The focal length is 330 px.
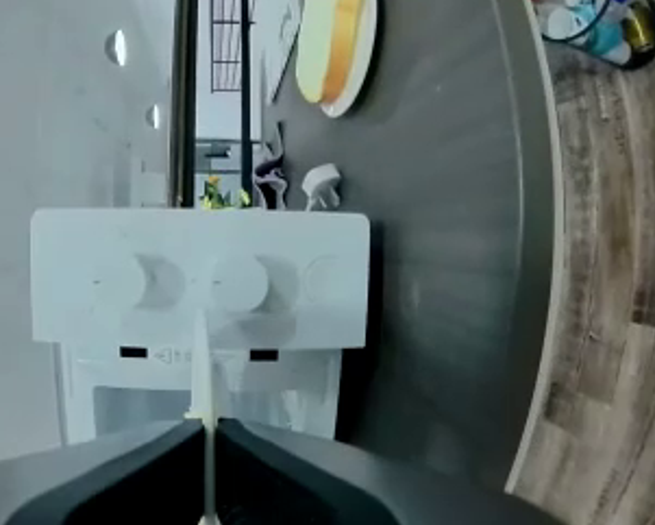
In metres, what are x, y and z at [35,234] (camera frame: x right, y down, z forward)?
(-0.184, -0.019, 0.156)

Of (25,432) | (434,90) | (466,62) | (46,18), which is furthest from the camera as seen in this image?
(46,18)

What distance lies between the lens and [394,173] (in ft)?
0.763

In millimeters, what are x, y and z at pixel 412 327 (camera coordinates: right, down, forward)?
(53, 40, 211)

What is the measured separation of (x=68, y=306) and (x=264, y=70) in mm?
724

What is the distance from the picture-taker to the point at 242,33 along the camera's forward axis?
0.961m

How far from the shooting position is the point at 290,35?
1.583 feet

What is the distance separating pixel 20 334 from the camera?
257.3cm

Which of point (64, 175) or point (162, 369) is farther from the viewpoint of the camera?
point (64, 175)

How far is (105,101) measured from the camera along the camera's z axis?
414.9 cm

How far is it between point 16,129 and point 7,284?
180.8 centimetres

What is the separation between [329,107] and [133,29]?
19.251ft

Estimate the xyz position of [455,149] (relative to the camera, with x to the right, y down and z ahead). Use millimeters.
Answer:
(69, -58, 175)

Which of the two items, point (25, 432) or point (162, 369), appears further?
point (25, 432)

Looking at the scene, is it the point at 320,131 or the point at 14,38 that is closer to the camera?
the point at 320,131

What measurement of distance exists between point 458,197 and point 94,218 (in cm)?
21.1

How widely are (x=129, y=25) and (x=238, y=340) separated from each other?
606.0 centimetres

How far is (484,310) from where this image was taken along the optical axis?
6.15 inches

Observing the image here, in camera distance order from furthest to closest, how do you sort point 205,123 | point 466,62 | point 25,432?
point 205,123 > point 25,432 > point 466,62

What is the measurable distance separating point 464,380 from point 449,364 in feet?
0.044

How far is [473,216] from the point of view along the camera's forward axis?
0.540ft

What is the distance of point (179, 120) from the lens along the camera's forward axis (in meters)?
0.877

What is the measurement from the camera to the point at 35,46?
247.5 centimetres
